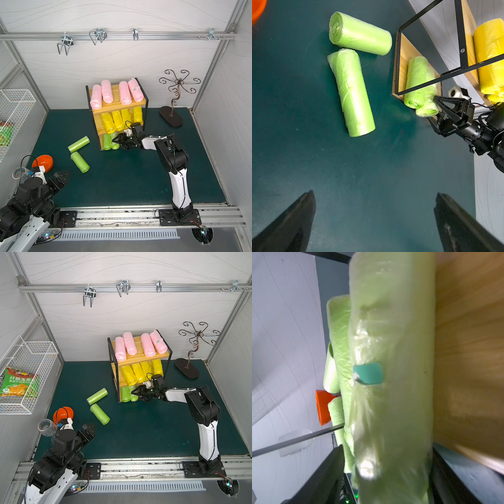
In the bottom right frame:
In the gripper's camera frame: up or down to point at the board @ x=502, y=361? up
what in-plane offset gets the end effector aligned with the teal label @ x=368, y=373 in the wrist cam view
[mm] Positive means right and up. (-10, 59)
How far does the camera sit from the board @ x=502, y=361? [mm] 66
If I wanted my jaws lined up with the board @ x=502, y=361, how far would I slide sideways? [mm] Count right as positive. 52
